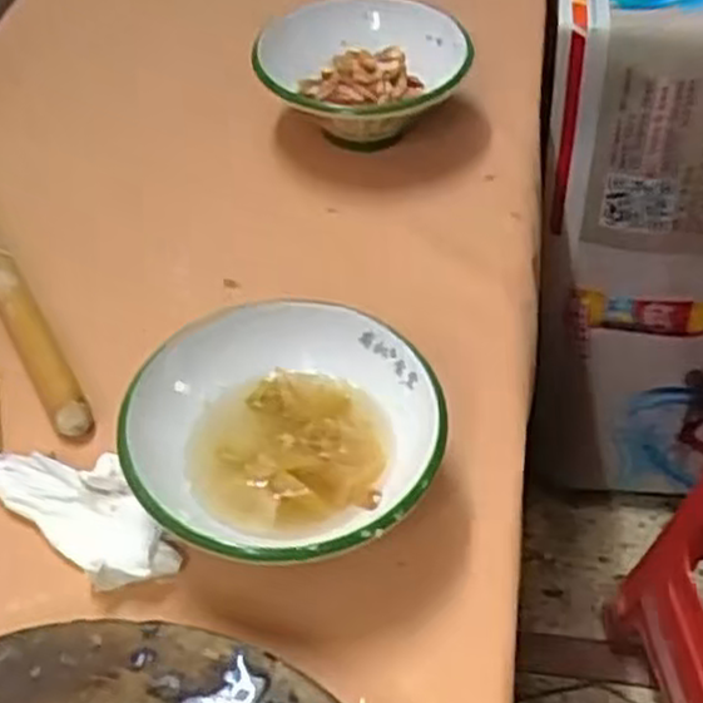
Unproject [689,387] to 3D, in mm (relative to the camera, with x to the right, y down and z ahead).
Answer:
(424, 46, 1204)

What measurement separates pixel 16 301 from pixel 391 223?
306mm

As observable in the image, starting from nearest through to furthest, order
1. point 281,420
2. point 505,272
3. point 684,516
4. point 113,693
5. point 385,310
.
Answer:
point 113,693 < point 281,420 < point 505,272 < point 385,310 < point 684,516

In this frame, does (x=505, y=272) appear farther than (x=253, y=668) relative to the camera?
Yes

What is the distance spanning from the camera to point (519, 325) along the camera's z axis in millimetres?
696

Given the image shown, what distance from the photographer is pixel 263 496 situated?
1.835 feet

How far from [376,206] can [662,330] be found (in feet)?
1.618

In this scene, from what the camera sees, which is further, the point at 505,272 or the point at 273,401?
the point at 505,272

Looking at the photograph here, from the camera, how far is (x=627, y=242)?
3.484ft

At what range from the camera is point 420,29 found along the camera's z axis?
0.865 m

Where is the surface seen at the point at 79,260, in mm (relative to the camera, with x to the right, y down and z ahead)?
(-380, -128, 1316)

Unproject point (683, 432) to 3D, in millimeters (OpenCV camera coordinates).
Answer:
(437, 107, 1263)

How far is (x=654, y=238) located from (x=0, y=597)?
0.774 m

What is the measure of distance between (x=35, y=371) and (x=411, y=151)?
0.374 meters

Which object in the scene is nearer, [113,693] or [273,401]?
[113,693]

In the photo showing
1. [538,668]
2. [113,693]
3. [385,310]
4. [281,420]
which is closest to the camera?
[113,693]

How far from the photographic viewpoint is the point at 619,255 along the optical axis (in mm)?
1076

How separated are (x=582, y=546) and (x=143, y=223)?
29.95 inches

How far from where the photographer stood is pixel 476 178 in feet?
2.685

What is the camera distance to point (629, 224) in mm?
1044

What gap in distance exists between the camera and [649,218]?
103.4 cm

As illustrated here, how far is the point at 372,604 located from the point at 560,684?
0.751 meters

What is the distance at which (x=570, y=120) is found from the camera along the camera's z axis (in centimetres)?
105.3
